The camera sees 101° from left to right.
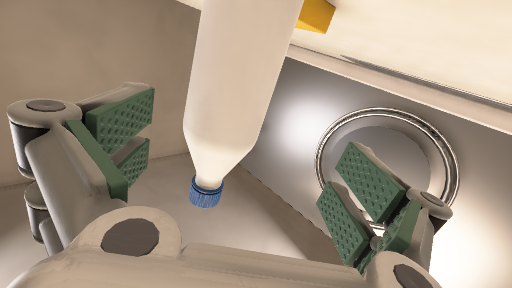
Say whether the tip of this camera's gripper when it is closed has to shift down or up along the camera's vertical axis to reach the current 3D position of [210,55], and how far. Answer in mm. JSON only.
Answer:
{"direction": "up", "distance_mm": 63}

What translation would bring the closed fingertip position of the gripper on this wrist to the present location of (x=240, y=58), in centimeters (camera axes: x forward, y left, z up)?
(0.5, 0.5, 6.0)

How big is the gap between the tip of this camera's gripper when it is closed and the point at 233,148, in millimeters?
38

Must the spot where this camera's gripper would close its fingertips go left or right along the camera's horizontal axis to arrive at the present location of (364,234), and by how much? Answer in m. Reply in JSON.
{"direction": "right", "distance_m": 0.058}

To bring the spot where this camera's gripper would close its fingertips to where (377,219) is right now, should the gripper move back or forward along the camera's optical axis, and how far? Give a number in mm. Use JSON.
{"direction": "back", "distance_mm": 34}

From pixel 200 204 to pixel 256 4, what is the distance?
171 mm

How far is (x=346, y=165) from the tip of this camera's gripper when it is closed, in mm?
59

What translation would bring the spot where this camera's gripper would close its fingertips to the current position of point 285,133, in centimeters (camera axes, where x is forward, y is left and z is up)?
(167.3, -25.5, 9.5)

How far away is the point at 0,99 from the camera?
1.531m

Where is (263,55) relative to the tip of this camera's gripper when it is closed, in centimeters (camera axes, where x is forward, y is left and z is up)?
(0.8, -1.0, 6.3)

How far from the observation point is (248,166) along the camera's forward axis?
214.0cm

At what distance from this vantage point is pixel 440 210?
3.13 inches

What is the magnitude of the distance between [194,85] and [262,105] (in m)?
0.051

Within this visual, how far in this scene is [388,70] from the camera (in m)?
0.852

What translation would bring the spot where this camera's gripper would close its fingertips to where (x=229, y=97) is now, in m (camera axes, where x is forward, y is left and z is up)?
(0.015, 0.013, 0.038)

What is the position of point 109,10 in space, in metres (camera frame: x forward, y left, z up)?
(1.716, 1.181, 1.076)

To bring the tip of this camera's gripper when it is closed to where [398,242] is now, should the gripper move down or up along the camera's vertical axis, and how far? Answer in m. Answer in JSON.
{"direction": "down", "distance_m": 0.021}

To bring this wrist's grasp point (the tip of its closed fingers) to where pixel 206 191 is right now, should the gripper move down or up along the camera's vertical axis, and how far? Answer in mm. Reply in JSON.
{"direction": "down", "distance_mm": 38}

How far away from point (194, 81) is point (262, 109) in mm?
53

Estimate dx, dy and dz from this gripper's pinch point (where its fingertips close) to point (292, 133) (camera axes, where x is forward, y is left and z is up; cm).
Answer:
(162.9, -30.7, 9.3)
